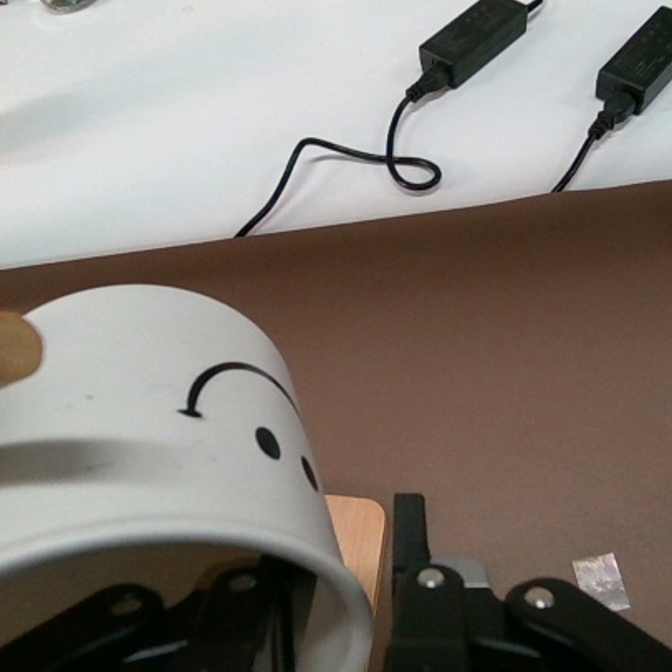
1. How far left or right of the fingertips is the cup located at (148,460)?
4 centimeters left
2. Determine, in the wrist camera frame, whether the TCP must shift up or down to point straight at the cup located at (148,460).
up
